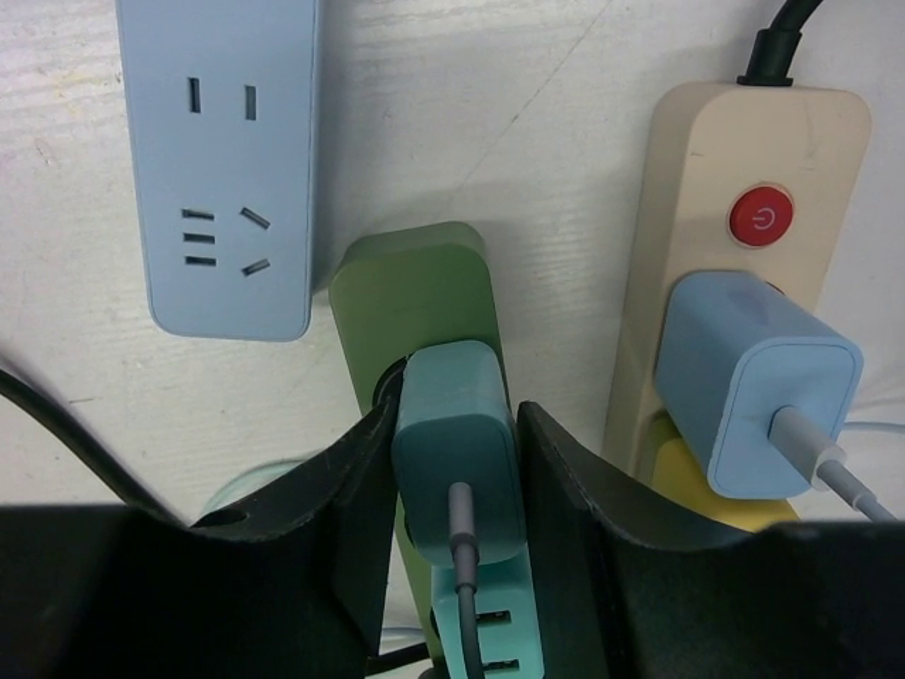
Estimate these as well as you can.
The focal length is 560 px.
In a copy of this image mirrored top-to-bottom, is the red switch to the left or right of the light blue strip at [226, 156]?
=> right
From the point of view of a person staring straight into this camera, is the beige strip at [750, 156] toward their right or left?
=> left
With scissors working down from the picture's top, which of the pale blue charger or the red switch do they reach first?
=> the red switch
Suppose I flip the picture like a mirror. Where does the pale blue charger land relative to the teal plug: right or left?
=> left
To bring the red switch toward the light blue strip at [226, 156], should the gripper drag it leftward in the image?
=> yes
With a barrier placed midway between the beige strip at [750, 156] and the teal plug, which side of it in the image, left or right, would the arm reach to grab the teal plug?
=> left
